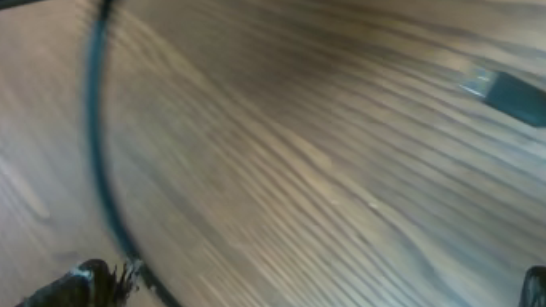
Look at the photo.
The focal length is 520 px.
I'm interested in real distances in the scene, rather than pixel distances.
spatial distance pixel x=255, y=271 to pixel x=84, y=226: 151 mm.
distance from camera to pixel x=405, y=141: 230 mm.
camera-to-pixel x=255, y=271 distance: 282 mm.
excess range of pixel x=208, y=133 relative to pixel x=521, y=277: 103 mm.
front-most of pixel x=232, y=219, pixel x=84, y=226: Pixel x=232, y=219.
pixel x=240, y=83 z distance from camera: 290 mm.
